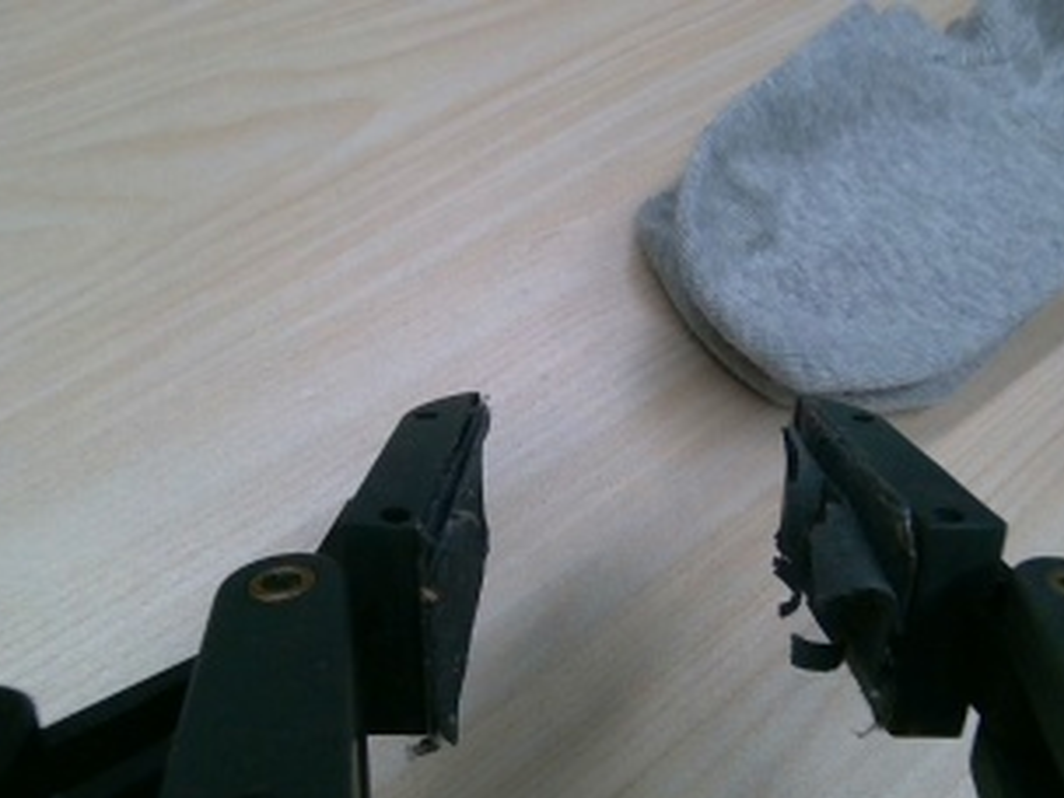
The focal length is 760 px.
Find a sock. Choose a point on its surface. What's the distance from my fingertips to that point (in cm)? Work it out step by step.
Where the fingertips would meet: pixel (639, 470), depth: about 11.4 cm
Sock: pixel (915, 194), depth: about 16.7 cm
Ahead = object depth - fingertip depth = 16.7 - 11.4 = 5.3 cm
Right of the fingertips: about 6.6 cm
Down from the fingertips: about -5.8 cm
Total distance = sqrt(ahead^2 + right^2 + down^2) = sqrt(5.3^2 + 6.6^2 + (-5.8)^2) = 10.3 cm
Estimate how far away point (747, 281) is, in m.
0.15
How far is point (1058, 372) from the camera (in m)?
0.16
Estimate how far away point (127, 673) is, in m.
0.12
